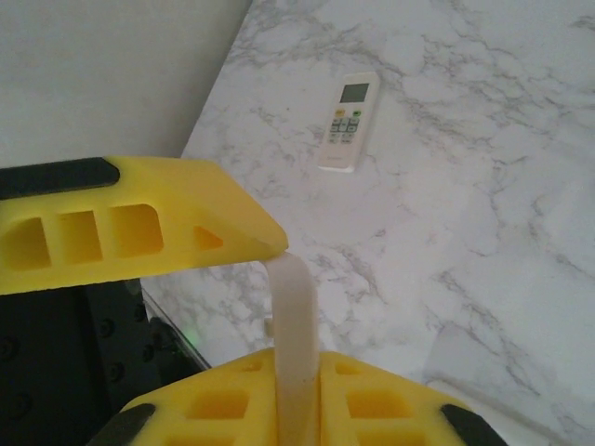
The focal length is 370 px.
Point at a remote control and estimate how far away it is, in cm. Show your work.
Location: (347, 123)
Opposite edges: (335, 170), (363, 72)
Span in the image = √((363 - 335)² + (170 - 72)²) = 102 px
Physical span ≈ 13.4 cm
Distance from the camera = focal length × physical span / span in the image = 370 × 13.4 / 102 = 48.6 cm
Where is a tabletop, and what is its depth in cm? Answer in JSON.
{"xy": [482, 186], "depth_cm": 36.0}
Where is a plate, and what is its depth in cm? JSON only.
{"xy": [483, 407], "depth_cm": 31.4}
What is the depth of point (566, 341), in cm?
29.2
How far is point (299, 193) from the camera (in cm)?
50.4
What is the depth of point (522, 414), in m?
0.297
